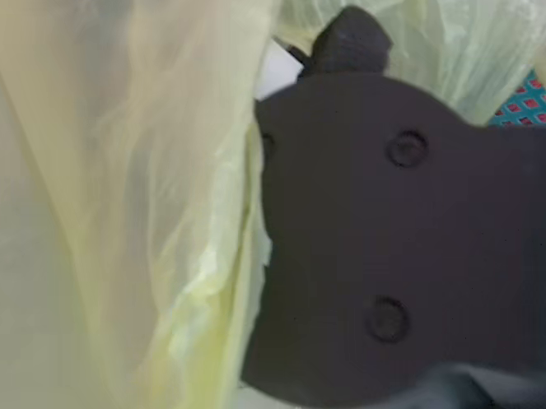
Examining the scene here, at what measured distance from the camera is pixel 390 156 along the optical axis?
104 millimetres

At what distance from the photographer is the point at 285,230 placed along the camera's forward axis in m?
0.106

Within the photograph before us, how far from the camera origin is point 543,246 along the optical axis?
92 mm

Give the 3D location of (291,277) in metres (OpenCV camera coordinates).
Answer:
(0.002, 0.012, 0.104)

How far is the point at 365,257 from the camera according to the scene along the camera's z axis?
0.329 ft

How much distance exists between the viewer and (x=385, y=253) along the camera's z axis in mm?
99

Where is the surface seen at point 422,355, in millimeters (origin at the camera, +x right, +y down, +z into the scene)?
(21, 21, 94)

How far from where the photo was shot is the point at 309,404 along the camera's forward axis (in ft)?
0.319

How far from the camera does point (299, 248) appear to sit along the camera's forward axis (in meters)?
0.105

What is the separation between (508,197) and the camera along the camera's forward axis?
9.6cm

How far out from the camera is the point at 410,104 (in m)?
0.105

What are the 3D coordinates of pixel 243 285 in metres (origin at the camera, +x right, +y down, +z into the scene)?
(-0.006, 0.013, 0.099)
